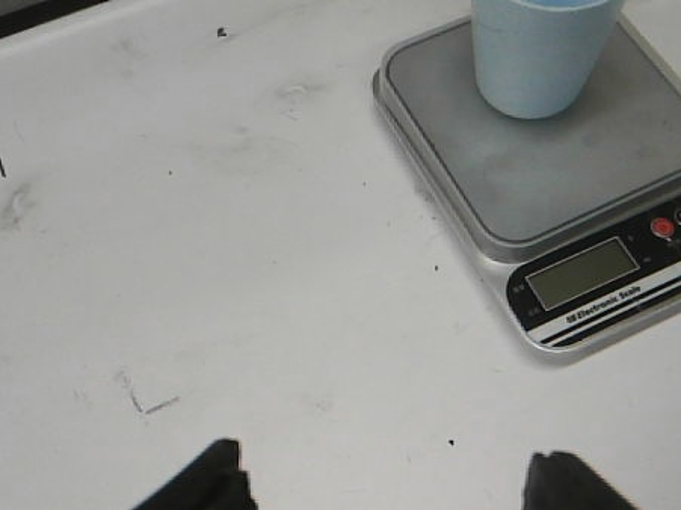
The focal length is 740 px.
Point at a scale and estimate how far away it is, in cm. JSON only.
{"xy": [601, 218], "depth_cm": 37.5}
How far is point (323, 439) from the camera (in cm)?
35.7
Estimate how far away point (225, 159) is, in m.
0.430
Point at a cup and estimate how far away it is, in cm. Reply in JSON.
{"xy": [538, 49], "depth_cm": 33.5}
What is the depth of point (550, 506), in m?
0.110
